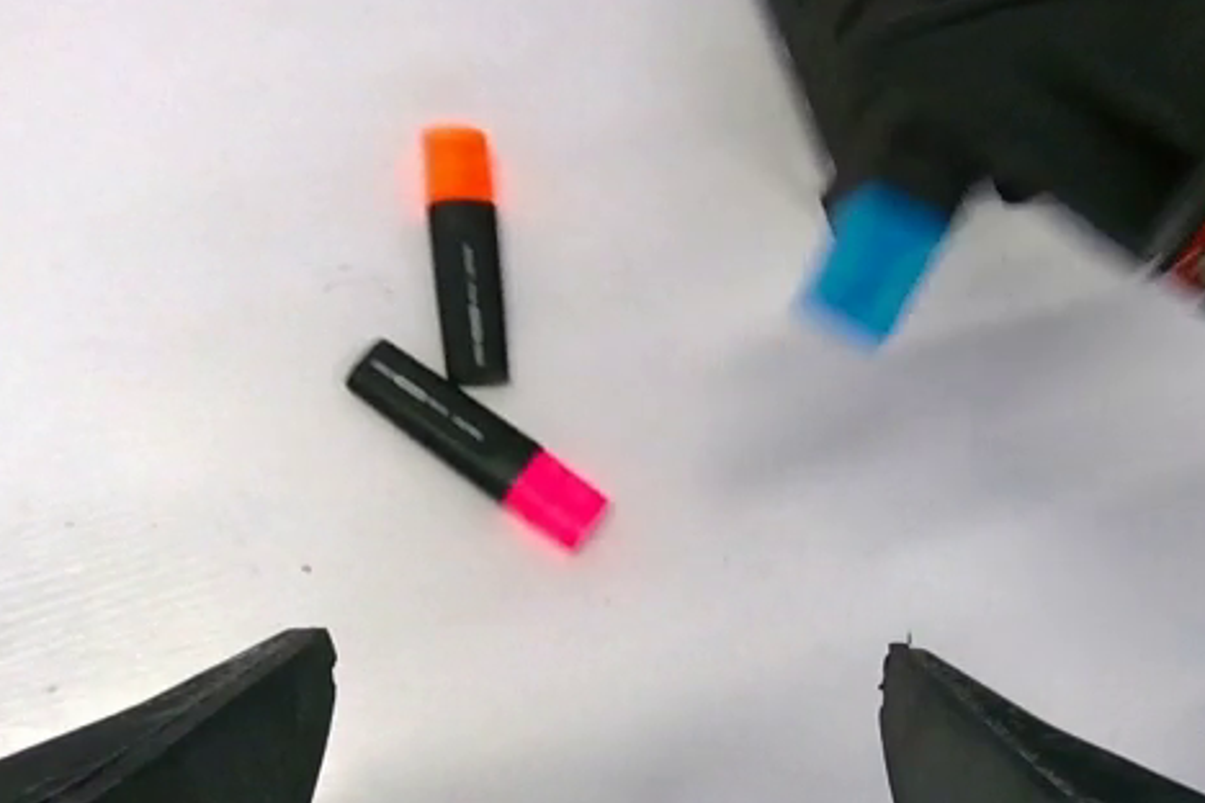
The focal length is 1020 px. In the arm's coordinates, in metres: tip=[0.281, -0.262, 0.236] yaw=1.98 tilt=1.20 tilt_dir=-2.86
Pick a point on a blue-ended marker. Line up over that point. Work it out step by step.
Blue-ended marker: pixel (889, 232)
Where the gripper would land: (426, 776)
Gap right in the picture ≈ 0.081 m
Gap up in the picture ≈ 0.115 m
Picture right, in the arm's axes = (cos(yaw), sin(yaw)) = (cos(1.98), sin(1.98)) = (-0.398, 0.917)
Picture up, in the arm's axes = (-sin(yaw), cos(yaw)) = (-0.917, -0.398)
Move = gap right × picture right + gap up × picture up = 0.081 × (-0.398, 0.917) + 0.115 × (-0.917, -0.398) = (-0.138, 0.029) m
Goal = tip + move = (0.281, -0.262) + (-0.138, 0.029) = (0.143, -0.233) m
Length of the move = √((-0.138)² + 0.029²) = 0.141 m
Lined up to begin with (within 0.02 m)? 0.141 ≥ 0.02, so no
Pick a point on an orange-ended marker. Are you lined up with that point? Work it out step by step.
Orange-ended marker: pixel (454, 147)
Where the gripper would land: (426, 776)
Gap right in the picture ≈ -0.009 m (measured in the arm's xy plane; from this camera angle, the point appears right of the landing spot)
Gap up in the picture ≈ 0.236 m
Picture right, in the arm's axes = (cos(yaw), sin(yaw)) = (cos(1.98), sin(1.98)) = (-0.398, 0.917)
Picture up, in the arm's axes = (-sin(yaw), cos(yaw)) = (-0.917, -0.398)
Move = gap right × picture right + gap up × picture up = -0.009 × (-0.398, 0.917) + 0.236 × (-0.917, -0.398) = (-0.213, -0.102) m
Goal = tip + move = (0.281, -0.262) + (-0.213, -0.102) = (0.068, -0.364) m
Length of the move = √((-0.213)² + (-0.102)²) = 0.236 m
Lined up (within 0.02 m)? 0.236 ≥ 0.02, so no
